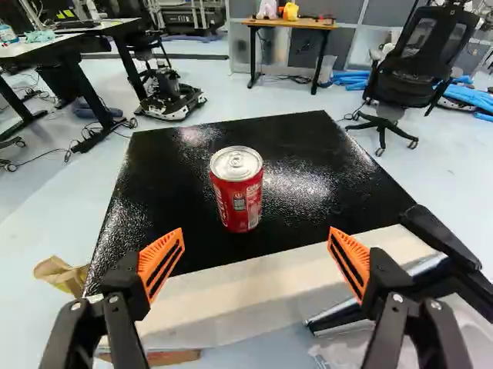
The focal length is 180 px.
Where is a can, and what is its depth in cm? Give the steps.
Position in the image: (236, 165)
Opposite edges: (213, 189), (261, 189)
Apparent size = 261 - 213 = 48 px
Actual size ≈ 5.1 cm
Distance = focal length * actual size / apparent size = 180 * 5.1 / 48 = 19.1 cm
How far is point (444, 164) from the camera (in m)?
1.562
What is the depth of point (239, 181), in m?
0.177
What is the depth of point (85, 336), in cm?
10.0
